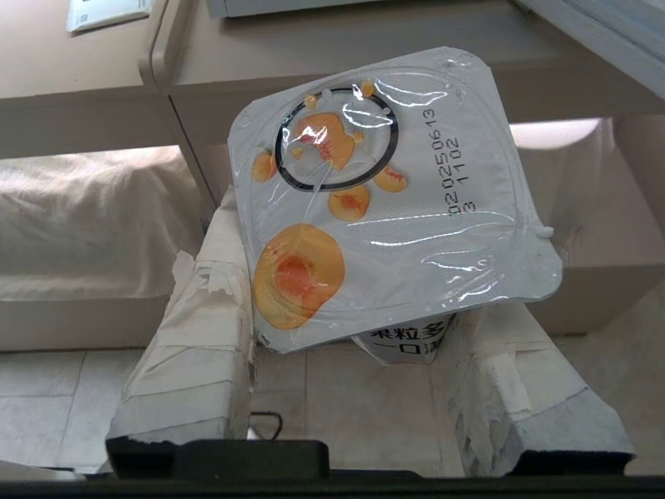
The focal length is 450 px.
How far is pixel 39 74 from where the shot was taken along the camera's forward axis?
0.50 m

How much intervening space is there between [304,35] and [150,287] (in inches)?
24.34

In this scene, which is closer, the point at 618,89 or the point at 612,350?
the point at 618,89

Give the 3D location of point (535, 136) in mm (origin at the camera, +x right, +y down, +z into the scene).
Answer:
(326, -183, 744)

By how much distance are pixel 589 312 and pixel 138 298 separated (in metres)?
1.03

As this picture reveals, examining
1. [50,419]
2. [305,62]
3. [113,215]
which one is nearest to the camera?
[305,62]

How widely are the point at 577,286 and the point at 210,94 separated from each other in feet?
2.75

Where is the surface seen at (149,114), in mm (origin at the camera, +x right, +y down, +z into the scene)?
(-220, -163, 523)

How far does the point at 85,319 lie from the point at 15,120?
640 millimetres

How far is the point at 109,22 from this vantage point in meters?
0.54

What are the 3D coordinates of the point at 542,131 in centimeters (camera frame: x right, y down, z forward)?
(33.8, -19.1, 74.3)

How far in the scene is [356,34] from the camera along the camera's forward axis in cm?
50.3

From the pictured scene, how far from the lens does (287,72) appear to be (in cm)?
47.9

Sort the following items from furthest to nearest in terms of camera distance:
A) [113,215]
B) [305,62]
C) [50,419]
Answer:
[50,419]
[113,215]
[305,62]

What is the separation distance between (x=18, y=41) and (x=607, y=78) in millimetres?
704

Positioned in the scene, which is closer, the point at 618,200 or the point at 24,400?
the point at 618,200

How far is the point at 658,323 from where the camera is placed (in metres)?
1.26

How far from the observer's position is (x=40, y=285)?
3.007ft

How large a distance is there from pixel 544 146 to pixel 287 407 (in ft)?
2.85

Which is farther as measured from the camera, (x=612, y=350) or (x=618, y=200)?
(x=612, y=350)

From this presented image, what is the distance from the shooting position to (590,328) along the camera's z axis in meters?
1.20

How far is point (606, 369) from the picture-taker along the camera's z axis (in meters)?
1.21

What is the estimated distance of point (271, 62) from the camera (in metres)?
0.49
